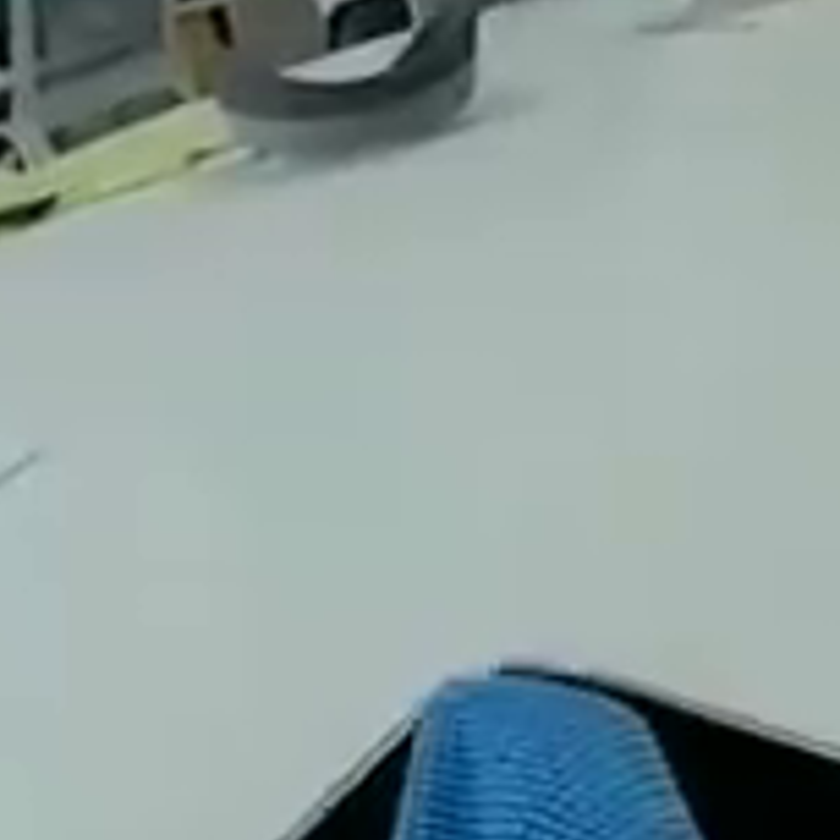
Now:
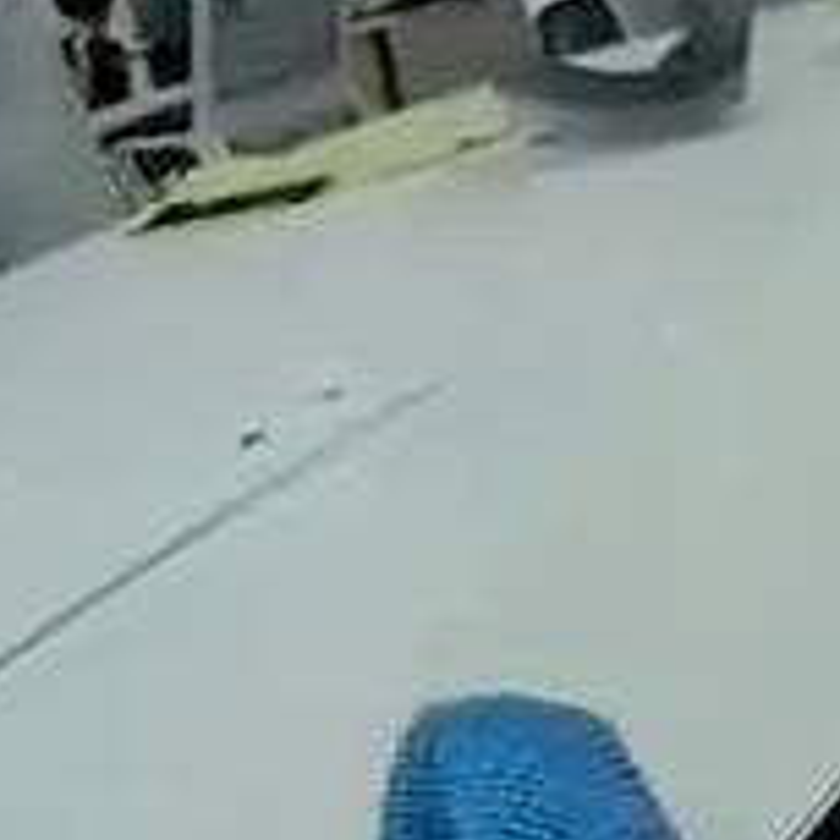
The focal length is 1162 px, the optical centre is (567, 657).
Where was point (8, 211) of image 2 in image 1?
out of view
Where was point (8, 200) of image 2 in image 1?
out of view
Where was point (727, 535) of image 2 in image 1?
[216, 636]
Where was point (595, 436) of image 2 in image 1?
[152, 513]
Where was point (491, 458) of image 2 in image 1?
[53, 540]
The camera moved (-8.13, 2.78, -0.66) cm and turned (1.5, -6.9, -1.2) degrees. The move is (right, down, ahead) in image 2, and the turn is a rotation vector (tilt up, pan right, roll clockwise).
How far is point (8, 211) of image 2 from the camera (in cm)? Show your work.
Same point in image 1: out of view, so can't triangulate
Estimated depth ≈ 86.0 cm
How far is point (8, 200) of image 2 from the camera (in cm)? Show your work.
Same point in image 1: out of view, so can't triangulate
Estimated depth ≈ 85.7 cm
